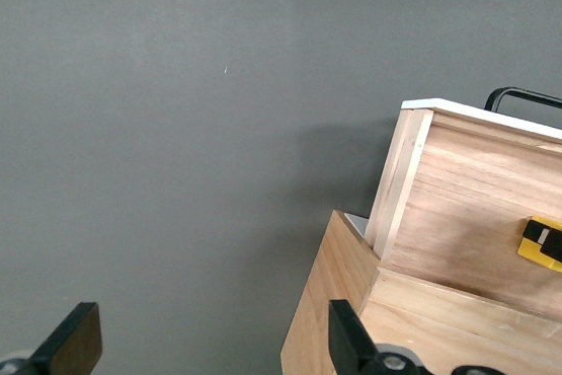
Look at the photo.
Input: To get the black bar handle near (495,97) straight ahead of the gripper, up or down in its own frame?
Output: Up
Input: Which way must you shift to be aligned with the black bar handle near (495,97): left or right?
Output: Right
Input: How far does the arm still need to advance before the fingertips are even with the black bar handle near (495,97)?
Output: About 9.9 in
